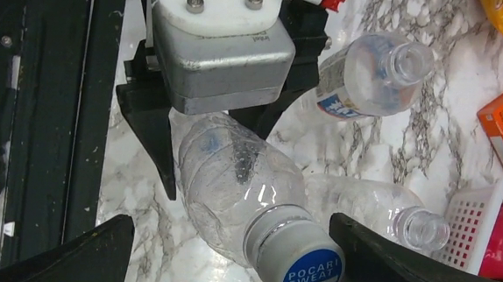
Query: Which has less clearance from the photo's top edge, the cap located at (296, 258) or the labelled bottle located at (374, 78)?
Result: the labelled bottle
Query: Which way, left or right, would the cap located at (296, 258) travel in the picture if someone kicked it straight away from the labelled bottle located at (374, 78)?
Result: left
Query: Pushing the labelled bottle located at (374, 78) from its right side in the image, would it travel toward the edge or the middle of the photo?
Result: the middle
